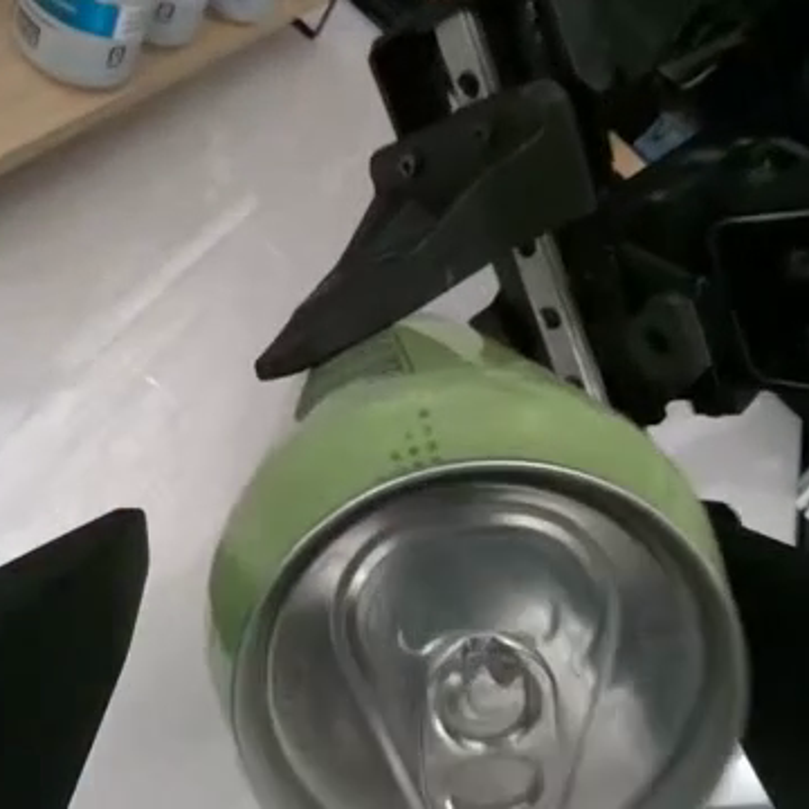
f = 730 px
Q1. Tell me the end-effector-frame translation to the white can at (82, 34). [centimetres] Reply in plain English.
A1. Approximately 11.9 centimeters to the left, 10.2 centimeters up and 24.8 centimeters forward.

